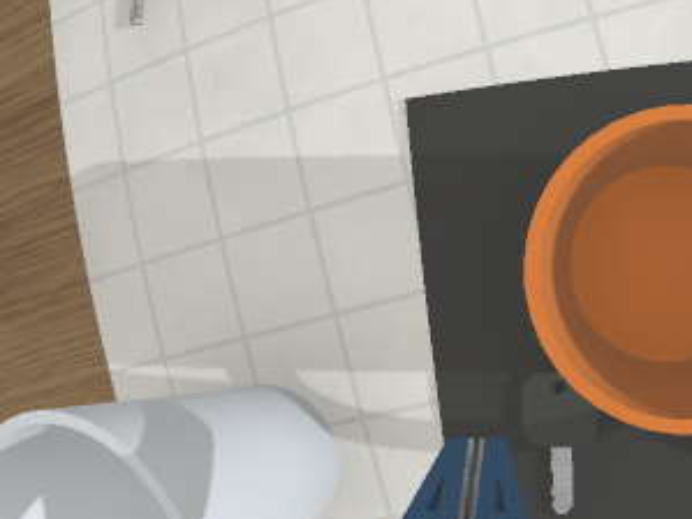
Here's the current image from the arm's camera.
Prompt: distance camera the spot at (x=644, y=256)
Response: Approximately 22.3 centimeters.

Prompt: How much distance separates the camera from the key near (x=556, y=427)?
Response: Approximately 23.4 centimeters.

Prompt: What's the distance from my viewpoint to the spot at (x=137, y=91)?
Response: Its depth is about 29.2 centimeters.

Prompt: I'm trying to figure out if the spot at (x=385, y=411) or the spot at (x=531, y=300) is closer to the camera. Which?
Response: The spot at (x=531, y=300) is the nearer one.

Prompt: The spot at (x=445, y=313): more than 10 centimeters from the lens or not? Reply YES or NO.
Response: YES.

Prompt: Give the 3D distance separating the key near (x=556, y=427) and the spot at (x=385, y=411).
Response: About 5.7 centimeters apart.

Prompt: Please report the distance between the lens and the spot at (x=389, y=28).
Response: The camera is 25.7 centimeters from the spot at (x=389, y=28).

